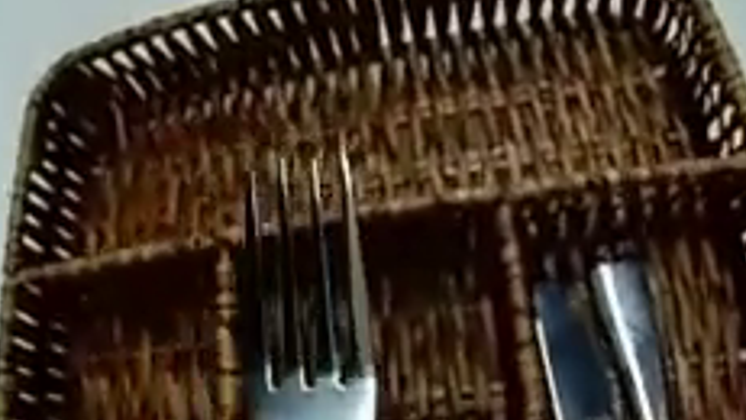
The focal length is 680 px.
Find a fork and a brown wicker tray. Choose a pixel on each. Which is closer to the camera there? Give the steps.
Fork: at (308, 327), depth ≈ 14.2 cm
Brown wicker tray: at (537, 101), depth ≈ 23.4 cm
Comparison: 14.2 < 23.4
Closer to the camera: fork
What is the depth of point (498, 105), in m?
0.24
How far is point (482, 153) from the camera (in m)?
0.23
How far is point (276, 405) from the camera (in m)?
0.14
